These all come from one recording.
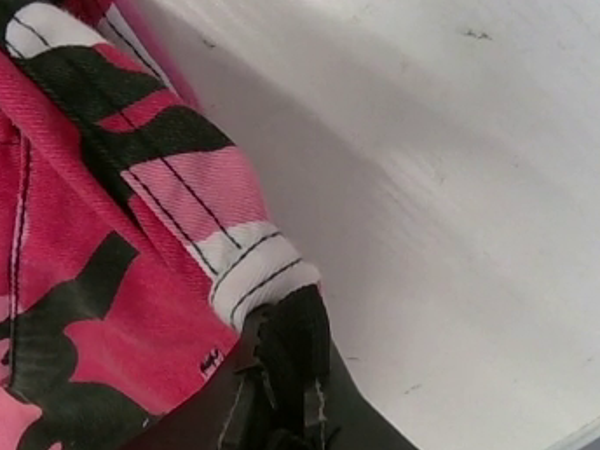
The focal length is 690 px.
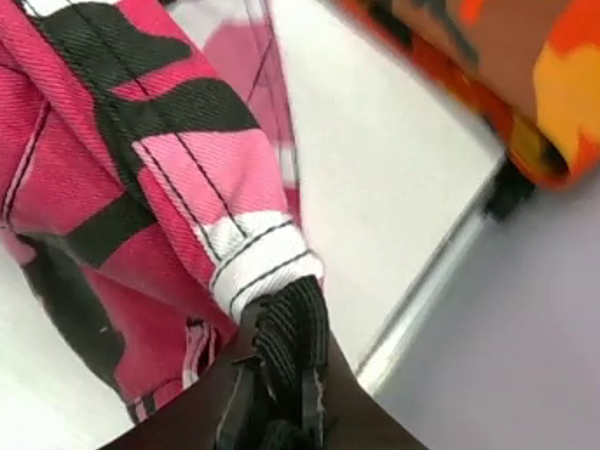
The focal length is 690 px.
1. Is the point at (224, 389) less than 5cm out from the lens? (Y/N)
N
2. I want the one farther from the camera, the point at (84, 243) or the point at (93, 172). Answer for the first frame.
point at (84, 243)
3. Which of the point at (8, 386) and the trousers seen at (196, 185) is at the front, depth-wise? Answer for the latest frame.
trousers seen at (196, 185)
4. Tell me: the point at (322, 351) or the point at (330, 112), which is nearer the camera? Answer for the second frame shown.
point at (322, 351)
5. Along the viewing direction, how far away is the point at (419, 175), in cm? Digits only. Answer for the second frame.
40.8
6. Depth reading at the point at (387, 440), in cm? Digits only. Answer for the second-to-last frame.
8.2
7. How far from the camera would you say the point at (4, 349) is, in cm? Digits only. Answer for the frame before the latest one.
21.8
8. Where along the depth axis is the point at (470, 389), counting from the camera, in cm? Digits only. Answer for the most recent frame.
36.5
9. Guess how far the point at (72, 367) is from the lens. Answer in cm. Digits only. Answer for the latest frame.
35.5
